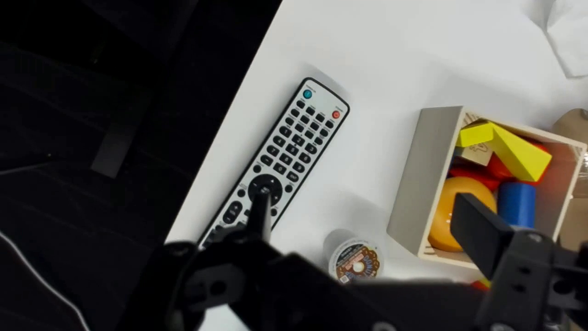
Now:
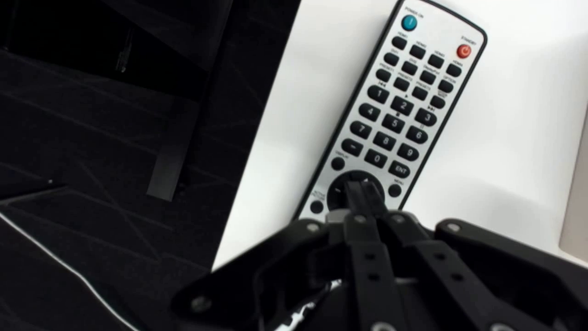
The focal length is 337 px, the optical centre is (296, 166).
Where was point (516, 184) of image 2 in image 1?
[365, 192]
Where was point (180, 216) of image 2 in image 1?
[121, 194]
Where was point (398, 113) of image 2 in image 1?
[295, 144]
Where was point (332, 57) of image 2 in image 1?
[263, 101]
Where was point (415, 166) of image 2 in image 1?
[301, 176]
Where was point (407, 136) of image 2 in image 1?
[299, 158]
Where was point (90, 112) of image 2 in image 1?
[40, 83]
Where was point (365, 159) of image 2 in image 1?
[273, 168]
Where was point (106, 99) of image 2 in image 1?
[59, 72]
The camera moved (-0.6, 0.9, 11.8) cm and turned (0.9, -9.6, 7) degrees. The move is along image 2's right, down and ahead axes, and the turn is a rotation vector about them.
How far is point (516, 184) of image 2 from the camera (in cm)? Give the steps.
Same point in image 1: (365, 192)
Lens distortion: small
With the camera's turn undone = (365, 192) rotated by (-0.9, 9.6, -7) degrees = (430, 186)
Parallax in x = 430 - 516 = -86 px
Pixels from centre = 430 - 296 = 134 px
Depth = (focal length * move right - pixels from centre * move ahead) / parallax = (337 * (-0.6) - 134 * 11.8) / (-86) = (-202.2 - 1581.2) / (-86) = -1783.4 / (-86) = 20.7 cm
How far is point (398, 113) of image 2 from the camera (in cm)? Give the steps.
Same point in image 1: (295, 144)
Lens distortion: small
With the camera's turn undone = (295, 144) rotated by (-0.9, 9.6, -7) degrees = (349, 146)
Parallax in x = 349 - 398 = -49 px
Pixels from centre = 349 - 296 = 53 px
Depth = (focal length * move right - pixels from centre * move ahead) / parallax = (337 * (-0.6) - 53 * 11.8) / (-49) = (-202.2 - 625.4) / (-49) = -827.6 / (-49) = 16.9 cm
